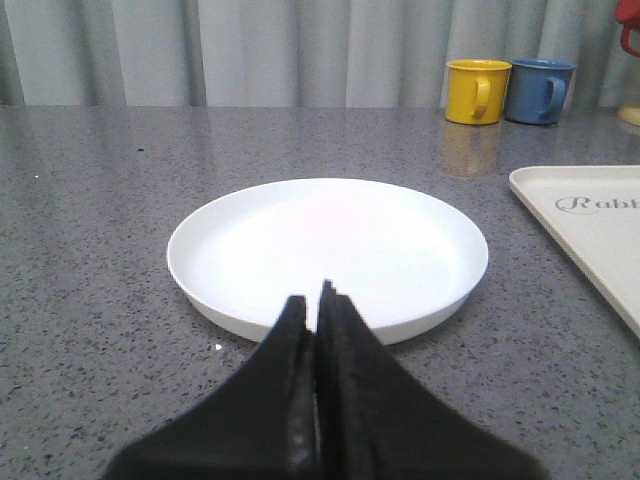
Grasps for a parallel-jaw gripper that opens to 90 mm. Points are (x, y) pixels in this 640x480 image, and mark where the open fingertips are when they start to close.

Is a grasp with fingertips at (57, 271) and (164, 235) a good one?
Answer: No

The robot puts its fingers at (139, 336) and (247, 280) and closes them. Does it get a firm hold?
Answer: Yes

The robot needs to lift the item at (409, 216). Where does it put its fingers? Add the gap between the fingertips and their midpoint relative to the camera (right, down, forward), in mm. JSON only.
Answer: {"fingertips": [[142, 258], [240, 256]], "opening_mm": 58, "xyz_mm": [-79, 24, 298]}

